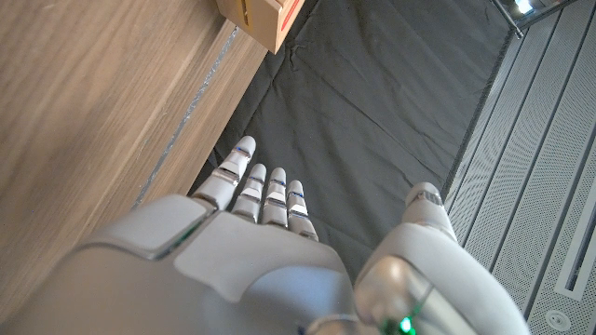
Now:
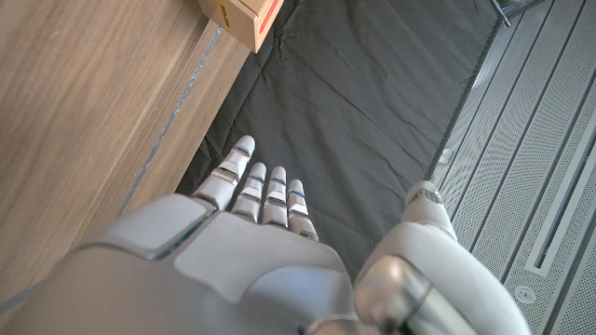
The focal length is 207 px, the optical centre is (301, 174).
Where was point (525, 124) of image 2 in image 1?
[541, 136]
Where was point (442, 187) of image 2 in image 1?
[456, 199]
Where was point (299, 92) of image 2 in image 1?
[311, 102]
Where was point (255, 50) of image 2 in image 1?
[274, 51]
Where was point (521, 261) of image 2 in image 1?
[550, 283]
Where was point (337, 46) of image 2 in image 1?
[349, 56]
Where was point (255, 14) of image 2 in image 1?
[280, 4]
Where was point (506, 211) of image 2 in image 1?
[527, 227]
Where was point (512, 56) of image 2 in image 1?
[521, 68]
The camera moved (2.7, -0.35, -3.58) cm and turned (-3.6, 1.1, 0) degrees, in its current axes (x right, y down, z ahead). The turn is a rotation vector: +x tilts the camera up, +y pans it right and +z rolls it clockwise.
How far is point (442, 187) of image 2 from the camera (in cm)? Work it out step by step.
In image 1: (456, 199)
Lens distortion: small
With the camera's turn undone = (456, 199) rotated by (3.6, -1.1, 0) degrees = (449, 186)
Shift in x = 449 - 442 = 7 px, too small to triangulate
Depth ≈ 175.6 cm
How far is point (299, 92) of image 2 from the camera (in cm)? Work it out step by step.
In image 1: (311, 102)
Lens distortion: small
With the camera's turn undone = (311, 102) rotated by (3.6, -1.1, 0) degrees = (307, 87)
Shift in x = 307 - 299 = 8 px, too small to triangulate
Depth ≈ 72.1 cm
